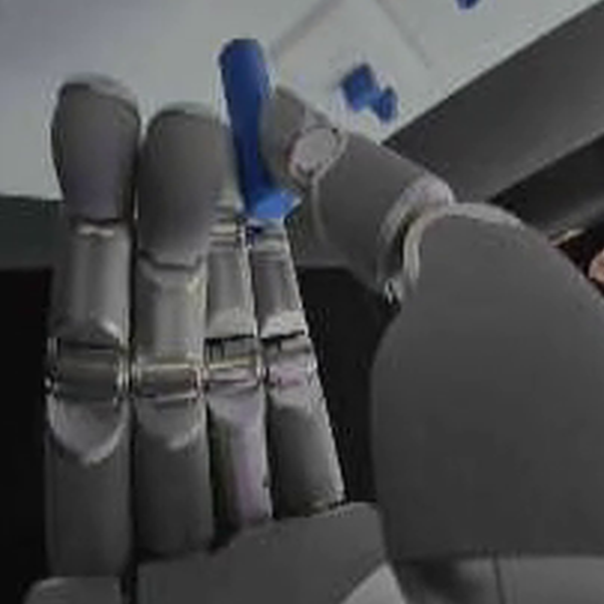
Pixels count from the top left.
What depth does the camera see point (587,153) at in inches?
46.3 in

For this image, is point (1,13) less than 8 in away from the camera? Return a boolean.
True

Identify the one closer to the camera: point (64,67) or point (291,19).
Point (64,67)

What's the distance from my viewpoint to point (455,168) in inches?
19.6 in

